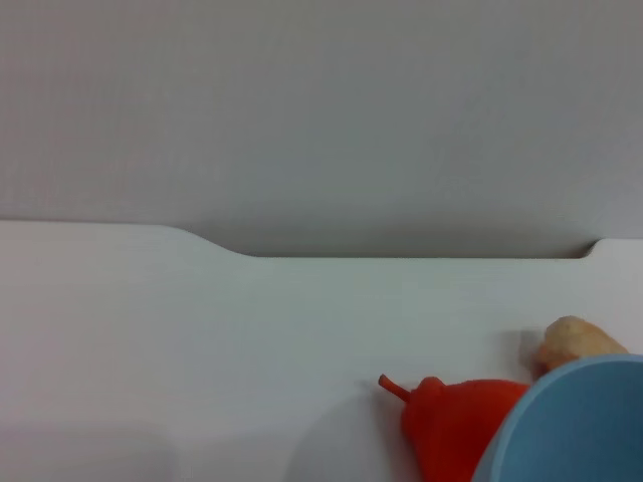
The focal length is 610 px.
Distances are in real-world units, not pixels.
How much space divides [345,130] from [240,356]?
0.454ft

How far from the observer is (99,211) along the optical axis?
34.2 centimetres

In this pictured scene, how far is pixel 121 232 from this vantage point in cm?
34.9

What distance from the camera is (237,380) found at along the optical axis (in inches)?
12.35

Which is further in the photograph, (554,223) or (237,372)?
(554,223)

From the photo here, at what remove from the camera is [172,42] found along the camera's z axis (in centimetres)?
27.3

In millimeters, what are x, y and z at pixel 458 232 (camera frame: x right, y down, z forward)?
(109, -8, 467)

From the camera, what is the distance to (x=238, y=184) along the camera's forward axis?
0.357 meters

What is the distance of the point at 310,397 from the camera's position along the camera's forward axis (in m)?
0.324

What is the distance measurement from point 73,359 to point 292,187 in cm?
15.8

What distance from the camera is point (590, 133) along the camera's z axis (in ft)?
1.359

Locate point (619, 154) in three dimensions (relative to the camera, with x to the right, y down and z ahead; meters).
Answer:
(0.219, -0.065, 0.445)

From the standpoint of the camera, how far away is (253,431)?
0.978 ft

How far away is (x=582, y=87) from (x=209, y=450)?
29.7 centimetres

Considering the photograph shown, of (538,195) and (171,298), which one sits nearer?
(171,298)

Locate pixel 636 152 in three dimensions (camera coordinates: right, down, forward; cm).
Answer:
(23.4, -6.7, 44.9)

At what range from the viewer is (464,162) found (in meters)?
0.400

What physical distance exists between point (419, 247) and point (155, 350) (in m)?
0.232

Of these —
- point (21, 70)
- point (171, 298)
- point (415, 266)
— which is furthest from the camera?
point (415, 266)

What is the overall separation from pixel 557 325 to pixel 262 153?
0.736ft

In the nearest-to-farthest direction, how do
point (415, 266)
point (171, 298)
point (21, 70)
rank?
point (21, 70) < point (171, 298) < point (415, 266)

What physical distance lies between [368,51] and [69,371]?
8.22 inches

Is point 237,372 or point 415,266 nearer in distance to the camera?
point 237,372
